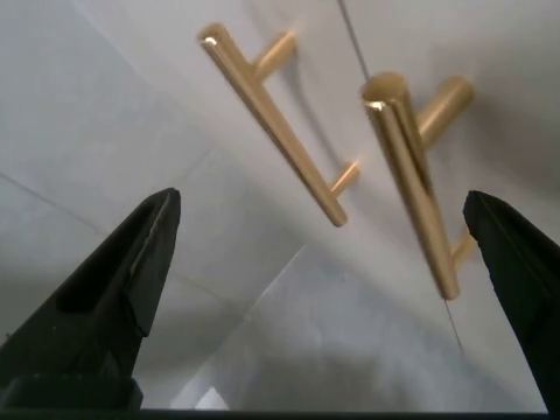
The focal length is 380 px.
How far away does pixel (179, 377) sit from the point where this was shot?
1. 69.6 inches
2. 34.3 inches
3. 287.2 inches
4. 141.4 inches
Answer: 2
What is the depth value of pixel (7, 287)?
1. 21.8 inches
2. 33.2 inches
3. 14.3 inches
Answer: 1
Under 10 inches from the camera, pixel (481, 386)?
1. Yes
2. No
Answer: 2
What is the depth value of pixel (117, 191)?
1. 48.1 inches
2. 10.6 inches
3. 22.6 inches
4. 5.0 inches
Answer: 3
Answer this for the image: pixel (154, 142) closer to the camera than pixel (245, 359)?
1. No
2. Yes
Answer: 2
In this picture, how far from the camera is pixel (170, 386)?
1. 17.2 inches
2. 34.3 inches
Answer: 2
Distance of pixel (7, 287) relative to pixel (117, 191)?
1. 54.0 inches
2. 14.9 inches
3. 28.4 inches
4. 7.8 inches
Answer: 4
